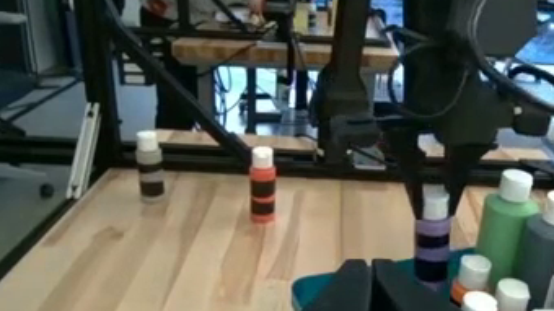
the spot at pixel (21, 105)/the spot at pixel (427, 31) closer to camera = the spot at pixel (427, 31)
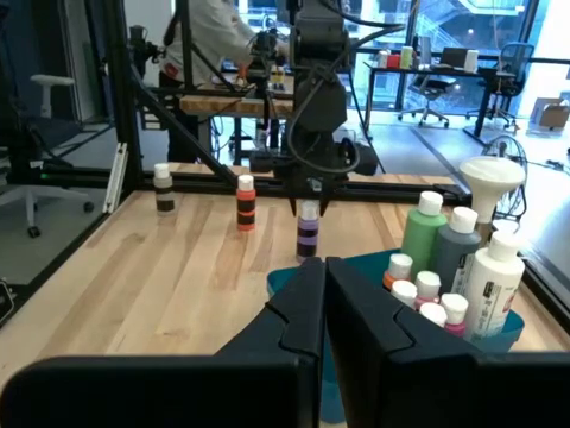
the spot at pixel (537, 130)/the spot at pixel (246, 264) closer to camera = the spot at pixel (246, 264)
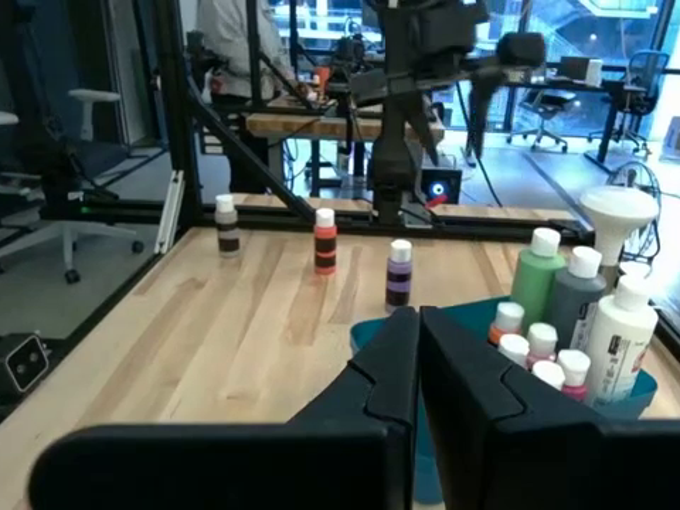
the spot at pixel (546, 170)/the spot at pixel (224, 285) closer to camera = the spot at pixel (224, 285)
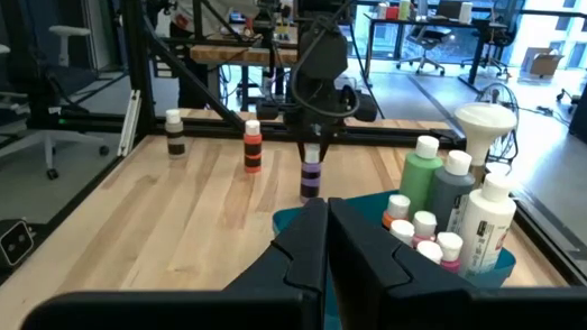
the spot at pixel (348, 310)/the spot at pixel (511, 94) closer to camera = the spot at pixel (348, 310)
